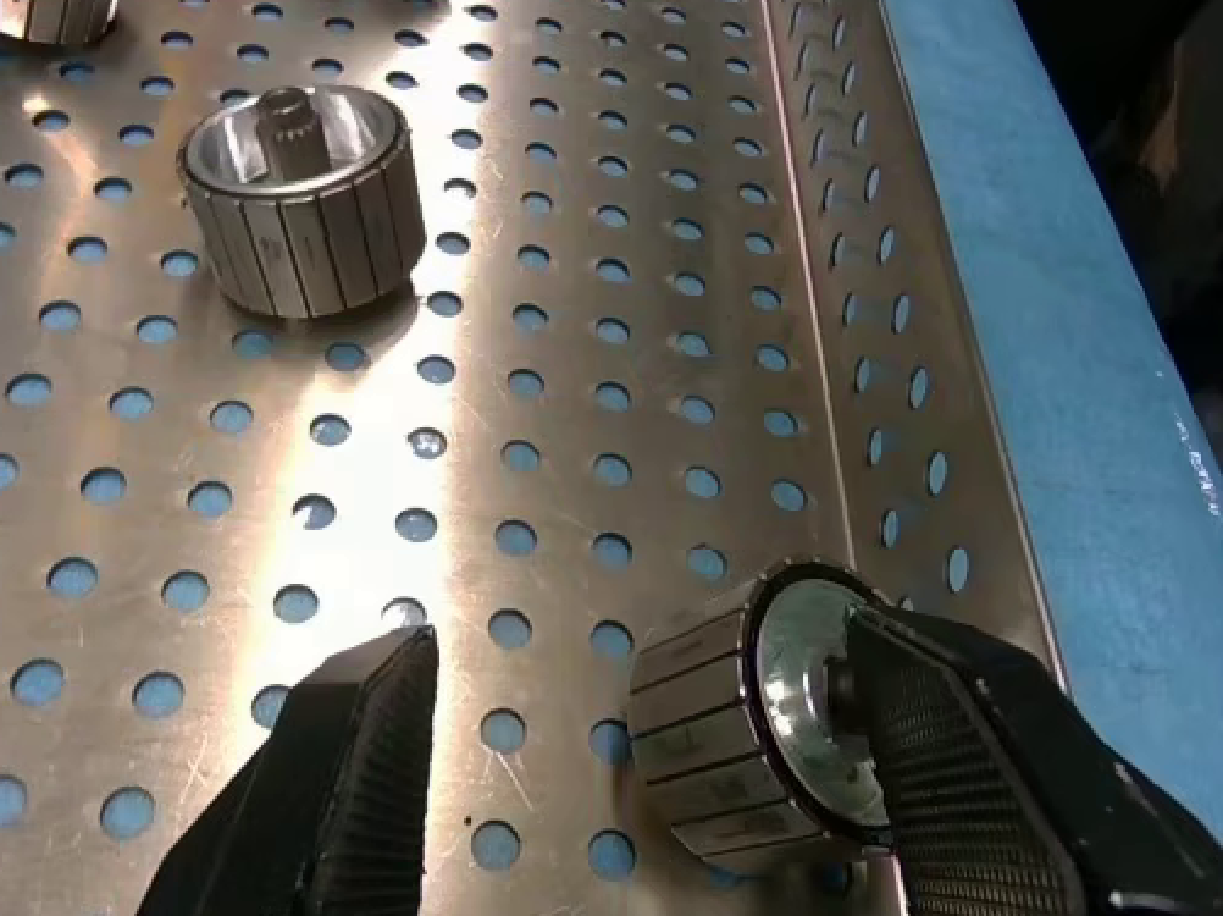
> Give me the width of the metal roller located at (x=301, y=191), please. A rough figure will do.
Around 4cm across.
